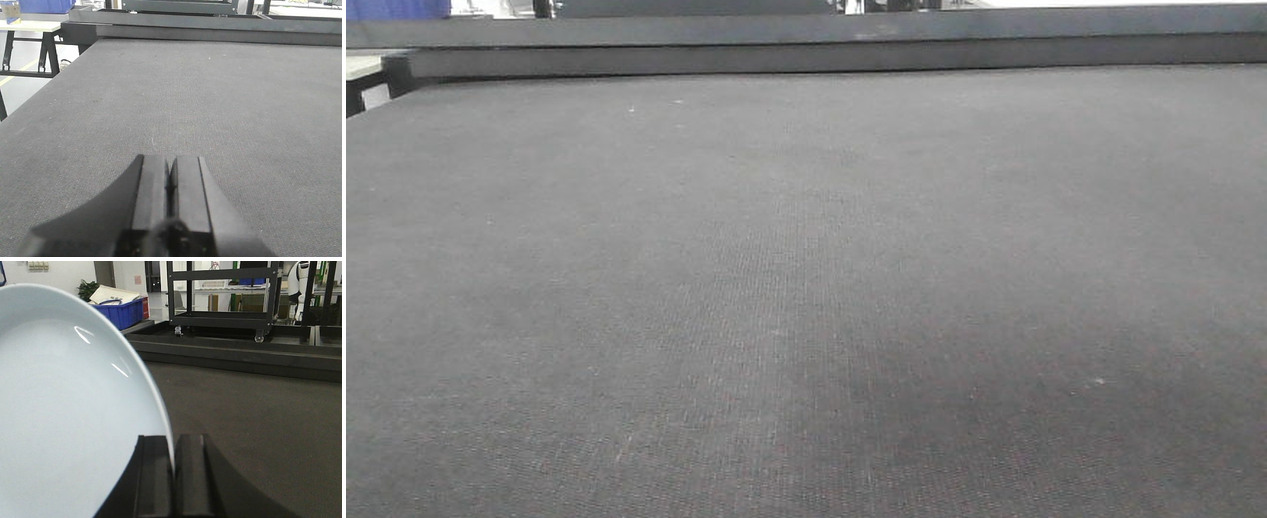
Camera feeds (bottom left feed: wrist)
From the camera, how far is the dark table at column 258, row 421? -> Its depth is about 0.681 m.
From the camera, how far is pixel column 29, row 364? -> Its depth is about 0.166 m.
From the camera, how far is the white plate at column 63, row 416? -> Its depth is about 0.161 m.
From the camera, how far is pixel column 8, row 359? -> Its depth is about 0.167 m.
From the camera, how far is pixel column 243, row 276? -> Its depth is about 1.500 m.
